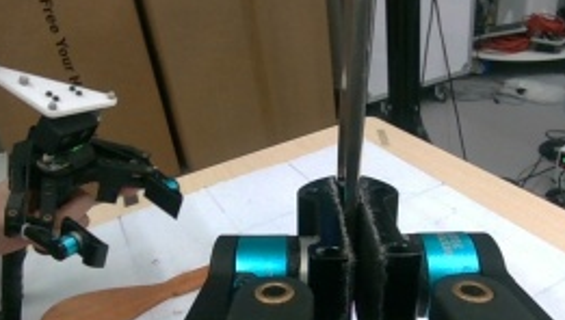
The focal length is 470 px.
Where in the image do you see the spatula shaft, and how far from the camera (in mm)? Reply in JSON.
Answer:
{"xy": [353, 102], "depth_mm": 93}

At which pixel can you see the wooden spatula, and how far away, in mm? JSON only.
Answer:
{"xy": [111, 310], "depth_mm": 464}

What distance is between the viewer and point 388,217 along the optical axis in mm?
92

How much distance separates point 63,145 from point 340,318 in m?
0.358

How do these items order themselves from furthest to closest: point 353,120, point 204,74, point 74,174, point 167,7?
point 204,74
point 167,7
point 74,174
point 353,120

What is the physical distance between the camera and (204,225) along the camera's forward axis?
1.940 feet

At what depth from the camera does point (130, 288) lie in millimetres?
489

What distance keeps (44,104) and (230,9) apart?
5.707ft

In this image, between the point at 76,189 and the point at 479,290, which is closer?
the point at 479,290

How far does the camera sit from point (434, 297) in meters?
0.069

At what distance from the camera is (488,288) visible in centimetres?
6.8

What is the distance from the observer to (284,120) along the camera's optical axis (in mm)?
2295

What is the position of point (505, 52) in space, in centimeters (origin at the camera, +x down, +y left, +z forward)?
(-63.9, -133.6, 283.2)

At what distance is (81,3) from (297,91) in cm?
97.7

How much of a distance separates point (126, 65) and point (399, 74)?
1120mm

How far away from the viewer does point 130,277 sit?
520 millimetres

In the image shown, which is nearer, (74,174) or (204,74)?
(74,174)

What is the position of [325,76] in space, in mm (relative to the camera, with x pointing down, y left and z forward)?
(-401, -212, 2320)

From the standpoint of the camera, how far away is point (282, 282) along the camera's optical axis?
71 mm
